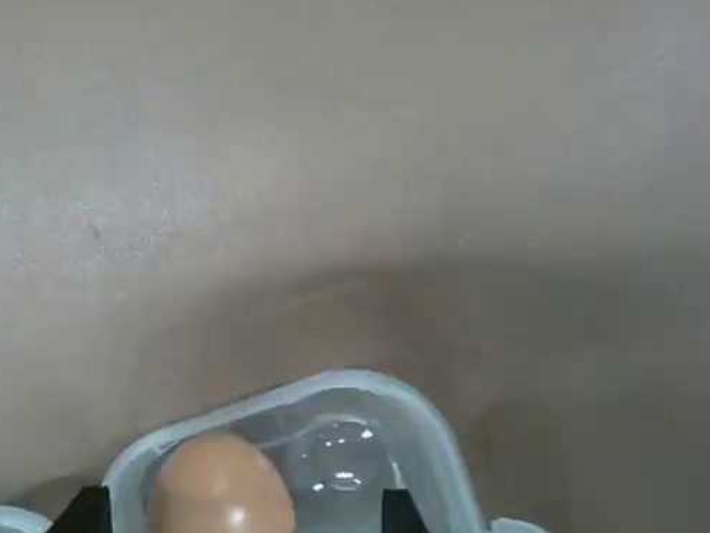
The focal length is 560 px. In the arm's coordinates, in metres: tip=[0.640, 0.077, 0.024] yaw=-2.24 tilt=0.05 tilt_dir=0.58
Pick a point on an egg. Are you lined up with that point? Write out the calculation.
Egg: pixel (220, 503)
Going straight down, the gripper lands at: (248, 504)
Offset right in the picture: about -0.006 m
Offset up in the picture: about 0.006 m
Picture right, in the arm's axes = (cos(yaw), sin(yaw)) = (cos(-2.24), sin(-2.24)) = (-0.620, -0.784)
Picture up, in the arm's axes = (-sin(yaw), cos(yaw)) = (0.784, -0.620)
Move = offset right * picture right + offset up * picture up = -0.006 * (-0.620, -0.784) + 0.006 * (0.784, -0.620) = (0.008, 0.001) m
Target = tip + move = (0.640, 0.077) + (0.008, 0.001) = (0.648, 0.078) m
Length of the move = sqrt(0.008^2 + 0.001^2) = 0.008 m
Lined up (within 0.02 m)? 0.008 < 0.02, so yes
